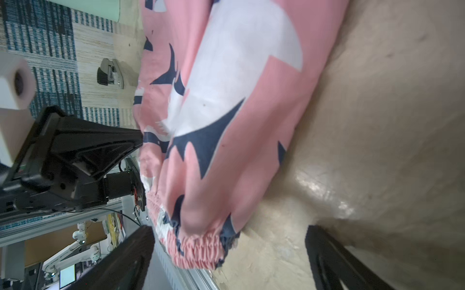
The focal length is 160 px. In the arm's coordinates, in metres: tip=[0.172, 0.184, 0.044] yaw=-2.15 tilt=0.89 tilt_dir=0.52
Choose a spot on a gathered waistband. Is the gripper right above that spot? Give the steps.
Gathered waistband: at (201, 248)
Where the gripper would land: (234, 235)
Gap right in the picture ≈ -0.015 m
Gap up in the picture ≈ -0.010 m
Picture right, in the arm's axes = (cos(yaw), sin(yaw)) = (cos(-2.15), sin(-2.15)) = (-0.547, -0.837)
Picture up, in the arm's axes = (-sin(yaw), cos(yaw)) = (0.837, -0.547)
Move = gap right · picture right + gap up · picture up = -0.015 · (-0.547, -0.837) + (-0.010) · (0.837, -0.547) = (0.000, 0.018) m
Goal = tip + move = (0.172, 0.184) + (0.000, 0.018) = (0.172, 0.202) m
Distance to move = √(0.000² + 0.018²) = 0.018 m
Lined up (within 0.02 m)? 0.018 < 0.02, so yes
